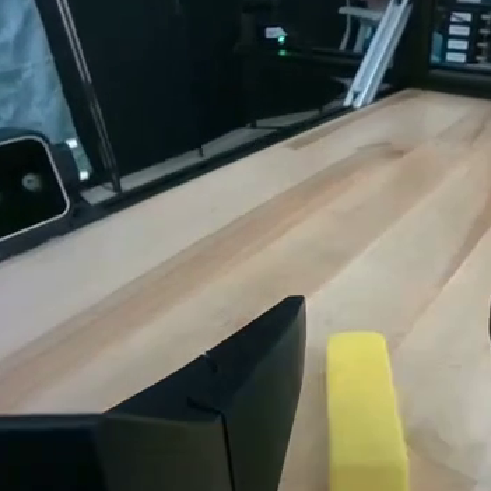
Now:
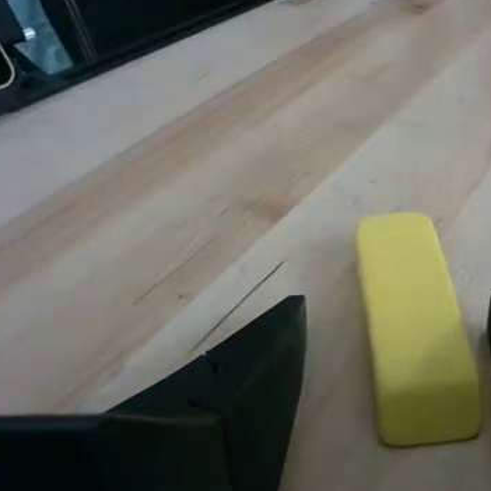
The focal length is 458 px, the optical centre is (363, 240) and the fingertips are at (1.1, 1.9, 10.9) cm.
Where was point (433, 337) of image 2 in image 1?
[376, 429]
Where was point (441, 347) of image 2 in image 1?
[381, 437]
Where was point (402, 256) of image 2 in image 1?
[358, 366]
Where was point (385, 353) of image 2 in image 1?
[338, 438]
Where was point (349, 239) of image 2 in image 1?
[320, 353]
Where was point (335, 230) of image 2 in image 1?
[309, 344]
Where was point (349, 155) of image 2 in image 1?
[325, 282]
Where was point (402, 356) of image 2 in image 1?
[350, 442]
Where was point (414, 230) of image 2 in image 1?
[371, 343]
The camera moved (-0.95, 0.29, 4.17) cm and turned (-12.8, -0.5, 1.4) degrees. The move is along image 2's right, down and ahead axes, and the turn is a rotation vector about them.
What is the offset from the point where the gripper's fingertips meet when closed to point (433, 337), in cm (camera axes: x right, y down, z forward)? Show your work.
In image 1: (376, 429)
Lens distortion: small
Without the rotation = (376, 429) rotated by (12.8, 0.5, -1.4) degrees = (382, 317)
Shift in x = 382 - 433 = -51 px
Pixels from centre = 382 - 363 = 19 px
Depth = (focal length × move right - pixels from centre × move ahead) / shift = (458 × (-0.95) - 19 × 4.17) / (-51) = (-435.1 - 79.23) / (-51) = -514.33 / (-51) = 10.1 cm
Right of the camera = (x - centre x) × depth / focal length = (433 - 363) × 10.1 / 458 = 1.5 cm
Down from the camera = (y - centre y) × depth / focal length = (337 - 240) × 10.1 / 458 = 2.1 cm
Offset = (right, down, depth) - fingertips = (1.5, 2.1, 10.1) - (1.1, 1.9, 10.9) = (0.4, 0.2, -0.8) cm
Between the fingers? yes
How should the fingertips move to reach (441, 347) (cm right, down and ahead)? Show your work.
In image 1: (381, 437)
Lens distortion: small
Without the rotation = (381, 437) rotated by (12.8, 0.5, -1.4) degrees = (387, 324)
Shift in x = 387 - 441 = -54 px
Pixels from centre = 387 - 363 = 24 px
Depth = (focal length × move right - pixels from centre × move ahead) / shift = (458 × (-0.95) - 24 × 4.17) / (-54) = (-435.1 - 100.08) / (-54) = -535.18 / (-54) = 9.9 cm
Right of the camera = (x - centre x) × depth / focal length = (441 - 363) × 9.9 / 458 = 1.7 cm
Down from the camera = (y - centre y) × depth / focal length = (347 - 240) × 9.9 / 458 = 2.3 cm
Offset = (right, down, depth) - fingertips = (1.7, 2.3, 9.9) - (1.1, 1.9, 10.9) = (0.6, 0.4, -1.0) cm
Between the fingers? yes
